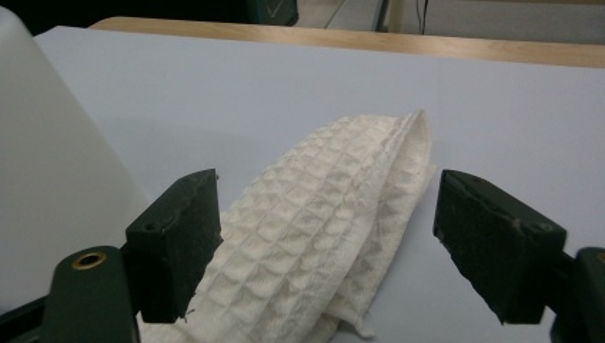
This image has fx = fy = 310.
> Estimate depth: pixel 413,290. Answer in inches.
6.1in
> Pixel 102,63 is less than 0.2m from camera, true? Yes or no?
no
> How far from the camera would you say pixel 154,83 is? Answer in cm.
30.9cm
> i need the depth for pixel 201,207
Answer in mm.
87mm
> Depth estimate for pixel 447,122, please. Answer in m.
0.239m
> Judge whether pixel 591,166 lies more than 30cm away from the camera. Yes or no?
no
